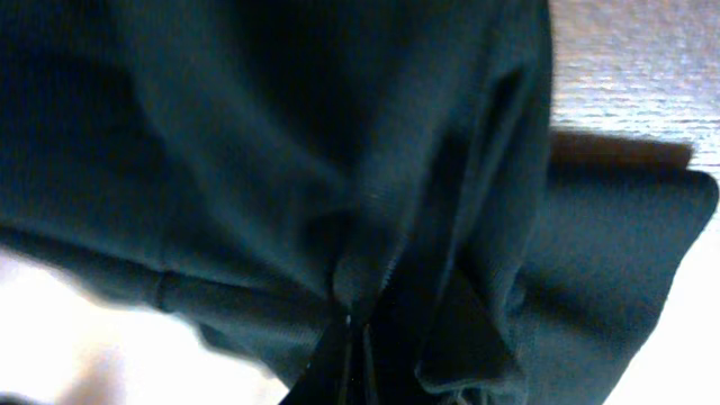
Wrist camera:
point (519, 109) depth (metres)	0.110
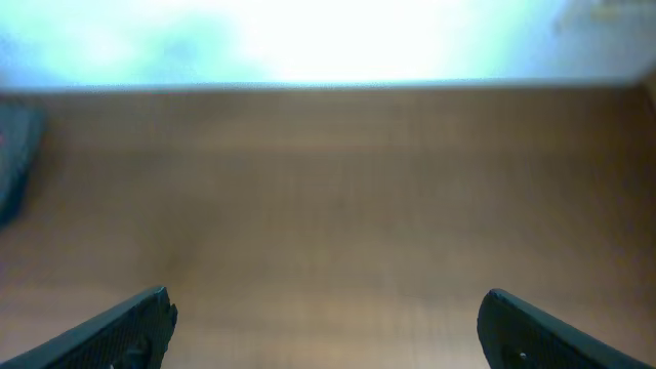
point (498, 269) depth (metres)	0.528
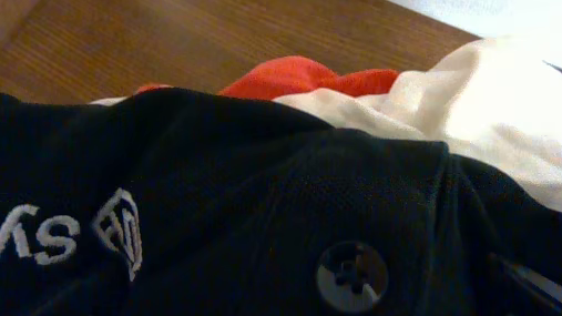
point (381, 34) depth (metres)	0.233
